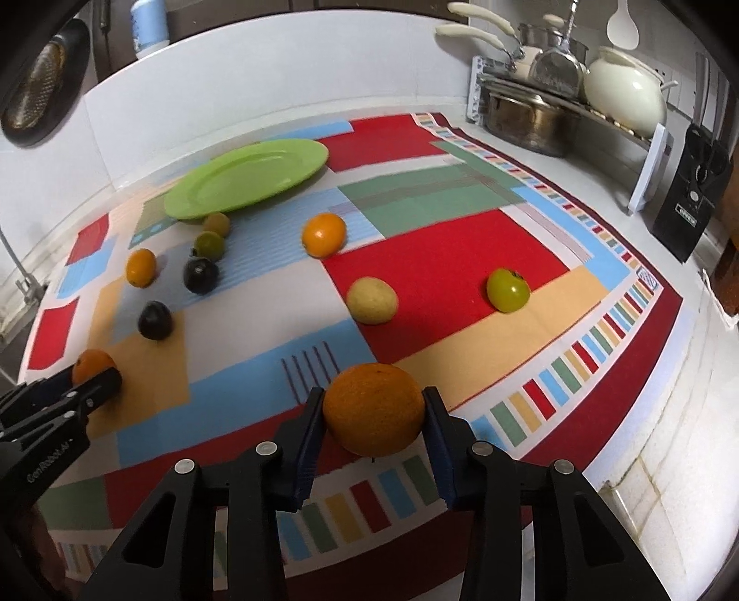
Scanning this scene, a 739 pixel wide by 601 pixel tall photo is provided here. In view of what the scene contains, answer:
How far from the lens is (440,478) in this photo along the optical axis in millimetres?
75

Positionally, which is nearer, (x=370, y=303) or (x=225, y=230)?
(x=370, y=303)

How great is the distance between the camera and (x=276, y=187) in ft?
0.861

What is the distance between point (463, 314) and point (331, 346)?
0.085 m

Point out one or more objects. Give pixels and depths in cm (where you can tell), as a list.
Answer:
- green tomato-like fruit (508, 290): 16.1 cm
- white kettle (628, 88)
- pale yellow fruit (372, 299): 15.8 cm
- dish rack (658, 168)

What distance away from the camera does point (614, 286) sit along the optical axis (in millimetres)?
192

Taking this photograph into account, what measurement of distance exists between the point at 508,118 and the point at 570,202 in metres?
0.240

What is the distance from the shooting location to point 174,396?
140 millimetres

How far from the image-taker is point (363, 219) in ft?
0.790

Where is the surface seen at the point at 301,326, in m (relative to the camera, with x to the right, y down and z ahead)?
(-0.044, 0.005, 0.171)

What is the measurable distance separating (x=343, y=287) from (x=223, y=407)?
10.9cm

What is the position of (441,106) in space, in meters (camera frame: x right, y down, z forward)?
(0.140, -0.436, 0.455)

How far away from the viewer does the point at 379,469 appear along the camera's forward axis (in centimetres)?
12.0

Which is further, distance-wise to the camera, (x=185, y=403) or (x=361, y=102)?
(x=361, y=102)

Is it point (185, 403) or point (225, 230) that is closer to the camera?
point (185, 403)

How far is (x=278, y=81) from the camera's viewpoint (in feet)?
1.049

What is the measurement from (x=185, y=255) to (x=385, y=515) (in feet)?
0.867

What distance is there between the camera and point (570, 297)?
0.602ft
